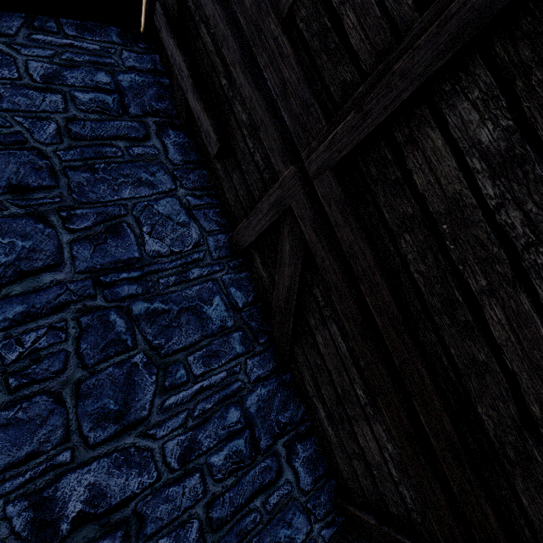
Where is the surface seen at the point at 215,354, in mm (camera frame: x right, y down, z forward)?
(-531, 791, 2596)

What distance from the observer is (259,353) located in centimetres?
281

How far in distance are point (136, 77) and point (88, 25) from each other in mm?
708

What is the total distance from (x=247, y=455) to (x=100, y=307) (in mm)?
1832

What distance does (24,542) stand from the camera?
169 centimetres

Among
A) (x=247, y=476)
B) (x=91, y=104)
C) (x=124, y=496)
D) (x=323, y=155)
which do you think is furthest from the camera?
(x=91, y=104)

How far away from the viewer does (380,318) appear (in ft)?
5.50

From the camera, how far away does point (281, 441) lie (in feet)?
8.68

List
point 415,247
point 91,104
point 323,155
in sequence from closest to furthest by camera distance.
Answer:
point 415,247, point 323,155, point 91,104

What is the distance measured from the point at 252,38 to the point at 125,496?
134 inches

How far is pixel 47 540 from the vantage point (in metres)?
1.74

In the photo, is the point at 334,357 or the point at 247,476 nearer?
the point at 334,357

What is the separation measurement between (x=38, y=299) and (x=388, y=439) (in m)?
2.85

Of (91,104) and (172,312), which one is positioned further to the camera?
(91,104)

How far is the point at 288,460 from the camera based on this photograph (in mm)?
2625

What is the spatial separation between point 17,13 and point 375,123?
12.2ft

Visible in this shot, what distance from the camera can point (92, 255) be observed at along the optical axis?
234 centimetres

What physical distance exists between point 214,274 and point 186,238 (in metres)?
0.46

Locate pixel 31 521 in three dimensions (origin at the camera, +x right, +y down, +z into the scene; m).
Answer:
(-1.53, 1.60, 1.74)

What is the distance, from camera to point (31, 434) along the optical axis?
6.07ft

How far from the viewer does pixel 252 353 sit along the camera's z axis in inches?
109

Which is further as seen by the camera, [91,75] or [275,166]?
[91,75]

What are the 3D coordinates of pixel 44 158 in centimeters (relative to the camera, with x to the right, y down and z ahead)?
(-200, -100, 239)
